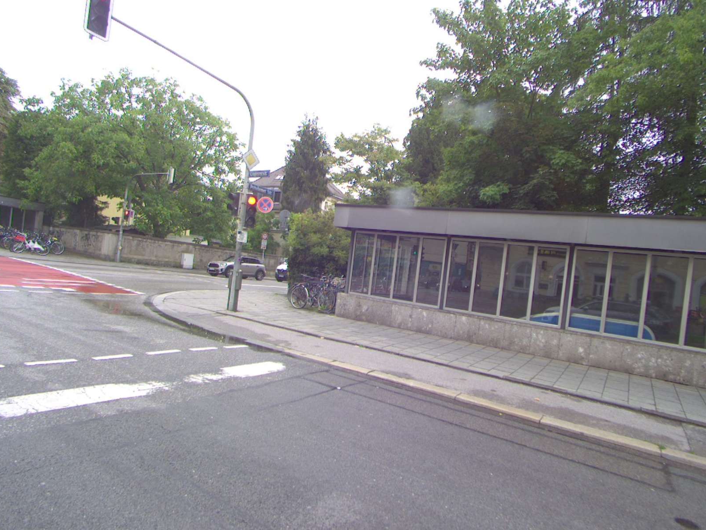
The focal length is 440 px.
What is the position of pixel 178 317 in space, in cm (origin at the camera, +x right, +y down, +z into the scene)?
(-391, 115, 992)

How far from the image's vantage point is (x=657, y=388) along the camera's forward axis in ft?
24.2

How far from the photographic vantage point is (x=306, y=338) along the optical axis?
8.96 metres

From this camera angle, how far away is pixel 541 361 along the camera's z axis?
8.81m

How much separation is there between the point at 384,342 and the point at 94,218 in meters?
30.0

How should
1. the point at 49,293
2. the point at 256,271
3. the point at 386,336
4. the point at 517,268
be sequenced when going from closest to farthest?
the point at 386,336 < the point at 49,293 < the point at 517,268 < the point at 256,271

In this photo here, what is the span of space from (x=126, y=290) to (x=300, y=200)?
115 ft

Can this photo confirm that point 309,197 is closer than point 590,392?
No

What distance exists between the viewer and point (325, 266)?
18.3m

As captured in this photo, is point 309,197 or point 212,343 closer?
point 212,343

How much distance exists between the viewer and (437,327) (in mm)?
10739

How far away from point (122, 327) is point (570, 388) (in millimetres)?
7842

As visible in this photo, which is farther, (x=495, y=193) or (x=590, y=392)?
(x=495, y=193)

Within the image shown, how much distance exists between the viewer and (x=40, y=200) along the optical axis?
3448 cm

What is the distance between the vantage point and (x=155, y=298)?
12935 millimetres

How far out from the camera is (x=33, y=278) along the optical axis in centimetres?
1395

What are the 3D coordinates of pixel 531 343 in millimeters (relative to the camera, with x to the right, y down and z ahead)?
(3985, 1688, 9486)

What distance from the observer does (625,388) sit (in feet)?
23.5

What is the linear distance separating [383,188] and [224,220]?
15.0 metres

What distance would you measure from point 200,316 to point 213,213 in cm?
2452

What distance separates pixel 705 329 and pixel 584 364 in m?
4.75

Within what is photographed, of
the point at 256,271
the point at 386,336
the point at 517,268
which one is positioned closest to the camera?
the point at 386,336

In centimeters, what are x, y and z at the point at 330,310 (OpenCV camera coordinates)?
(-64, 130, 1281)
